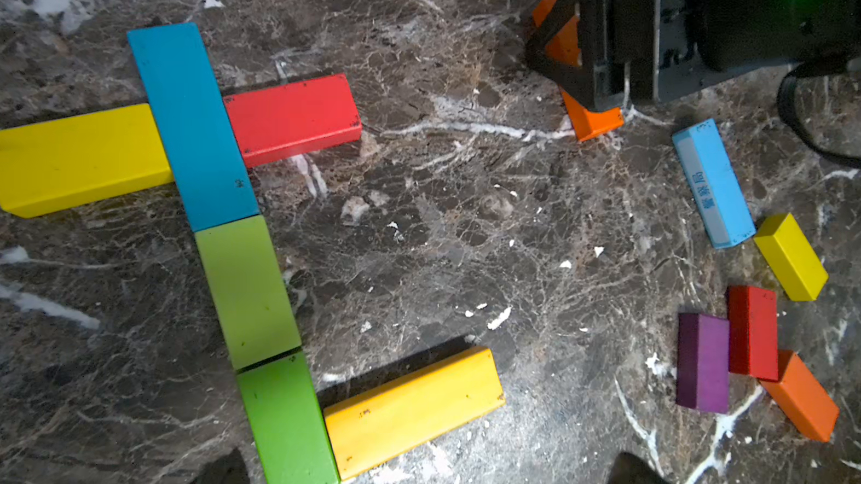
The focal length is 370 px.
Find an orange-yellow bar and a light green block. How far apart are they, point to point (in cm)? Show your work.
Orange-yellow bar: pixel (413, 412), depth ~ 18.1 cm
Light green block: pixel (247, 289), depth ~ 16.6 cm
Gap in the image plane ~ 9.4 cm
Depth gap = 18.1 - 16.6 = 1.5 cm
Total distance = sqrt(gap in the image plane**2 + depth gap**2) = sqrt(9.4**2 + 1.5**2) = 9.5 cm
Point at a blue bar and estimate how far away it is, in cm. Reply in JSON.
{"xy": [192, 125], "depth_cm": 16.6}
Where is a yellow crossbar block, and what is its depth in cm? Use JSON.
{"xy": [74, 159], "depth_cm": 15.2}
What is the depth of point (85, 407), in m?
0.155
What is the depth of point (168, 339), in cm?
16.7
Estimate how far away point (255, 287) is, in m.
0.167
